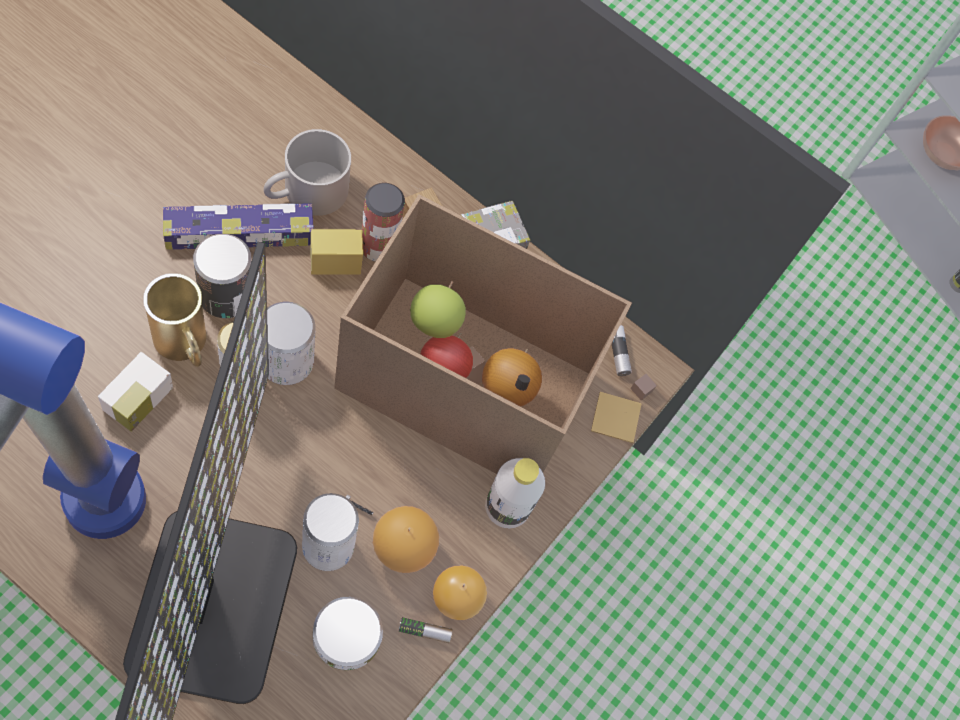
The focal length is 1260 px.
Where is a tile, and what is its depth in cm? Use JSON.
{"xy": [616, 417], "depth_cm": 173.5}
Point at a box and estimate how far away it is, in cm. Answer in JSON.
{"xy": [238, 223], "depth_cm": 173.5}
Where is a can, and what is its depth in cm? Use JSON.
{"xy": [381, 217], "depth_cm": 167.0}
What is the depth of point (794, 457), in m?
2.568
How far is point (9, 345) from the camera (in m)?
1.099
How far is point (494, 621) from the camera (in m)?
2.343
